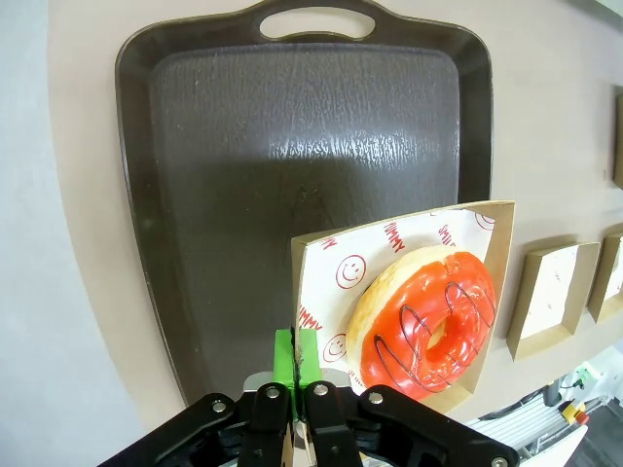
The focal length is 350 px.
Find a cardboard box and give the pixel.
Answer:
(500, 282)

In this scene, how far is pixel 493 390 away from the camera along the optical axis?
0.423 meters

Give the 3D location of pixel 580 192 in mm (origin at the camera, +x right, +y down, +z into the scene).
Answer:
(336, -57, 345)

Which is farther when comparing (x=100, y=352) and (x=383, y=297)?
(x=100, y=352)

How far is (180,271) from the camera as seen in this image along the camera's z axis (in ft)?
0.892

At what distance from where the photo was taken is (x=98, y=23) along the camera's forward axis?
19.7cm

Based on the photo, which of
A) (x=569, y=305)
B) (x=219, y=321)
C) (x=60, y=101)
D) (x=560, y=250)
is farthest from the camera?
(x=569, y=305)

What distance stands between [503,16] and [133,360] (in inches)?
19.15

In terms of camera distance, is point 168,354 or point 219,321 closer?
point 168,354

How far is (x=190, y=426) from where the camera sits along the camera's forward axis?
0.265 feet

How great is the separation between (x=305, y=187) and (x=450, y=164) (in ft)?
0.430

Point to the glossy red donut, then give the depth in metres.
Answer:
(424, 321), 0.152 metres

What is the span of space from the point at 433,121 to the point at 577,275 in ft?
1.035

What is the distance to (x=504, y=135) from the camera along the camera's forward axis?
29.8 cm

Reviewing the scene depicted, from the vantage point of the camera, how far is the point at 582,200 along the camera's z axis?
1.150 feet

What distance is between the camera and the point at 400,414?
0.085 meters

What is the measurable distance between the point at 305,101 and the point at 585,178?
1.181 ft

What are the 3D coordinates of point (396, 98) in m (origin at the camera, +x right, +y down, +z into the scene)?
(0.069, -0.112, 0.262)

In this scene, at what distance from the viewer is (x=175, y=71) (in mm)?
223
